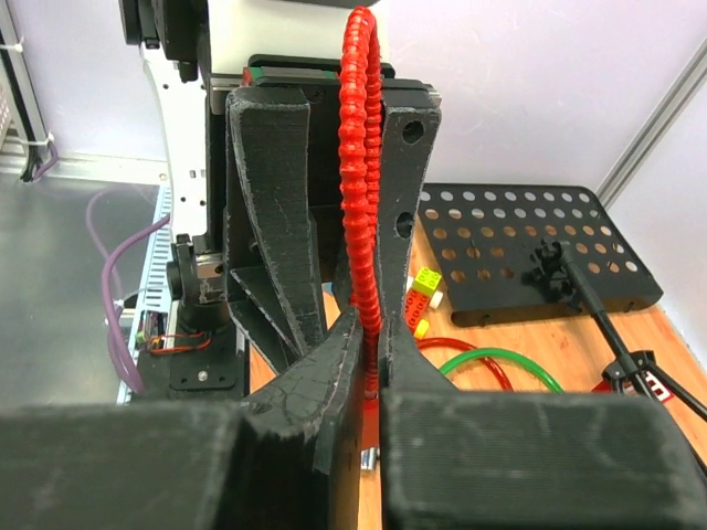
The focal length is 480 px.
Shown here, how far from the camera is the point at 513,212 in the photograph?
81.7 cm

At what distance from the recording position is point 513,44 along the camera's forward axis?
70.4cm

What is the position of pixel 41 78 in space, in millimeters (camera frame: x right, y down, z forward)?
(-423, -253, 675)

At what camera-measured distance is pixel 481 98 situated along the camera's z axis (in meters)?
0.767

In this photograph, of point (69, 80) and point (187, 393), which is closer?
point (187, 393)

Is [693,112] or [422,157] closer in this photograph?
[422,157]

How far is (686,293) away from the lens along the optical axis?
2.550 ft

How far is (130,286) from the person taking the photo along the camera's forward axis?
62.5 centimetres

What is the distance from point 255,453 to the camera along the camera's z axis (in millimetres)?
44

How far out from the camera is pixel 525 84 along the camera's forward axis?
758mm

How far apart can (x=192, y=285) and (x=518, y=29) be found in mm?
589

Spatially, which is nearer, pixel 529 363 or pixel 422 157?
pixel 422 157

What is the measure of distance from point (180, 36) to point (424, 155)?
0.163 meters

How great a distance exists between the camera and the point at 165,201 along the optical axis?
734mm

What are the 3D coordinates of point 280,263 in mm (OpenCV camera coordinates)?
(-23, -1, 151)

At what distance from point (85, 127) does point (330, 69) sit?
0.713m

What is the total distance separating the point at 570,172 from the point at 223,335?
28.48 inches

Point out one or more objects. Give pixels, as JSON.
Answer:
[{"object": "cable", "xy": [360, 167]}, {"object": "key", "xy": [368, 459]}]
